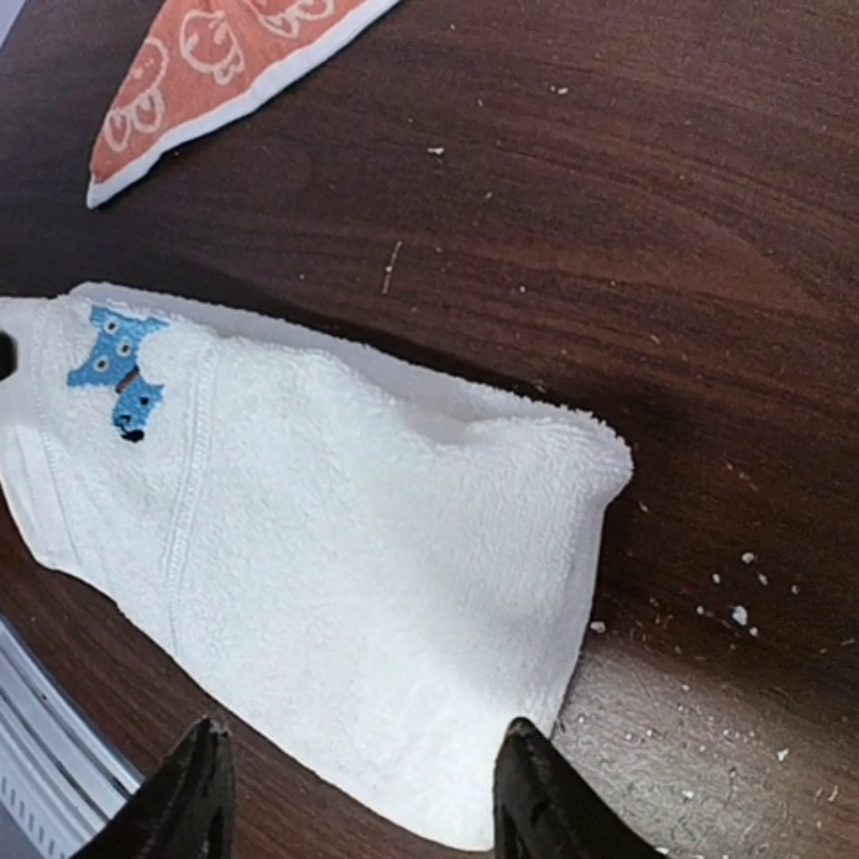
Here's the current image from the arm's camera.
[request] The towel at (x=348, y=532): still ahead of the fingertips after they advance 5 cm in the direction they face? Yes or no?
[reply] yes
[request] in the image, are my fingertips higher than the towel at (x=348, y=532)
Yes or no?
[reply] no
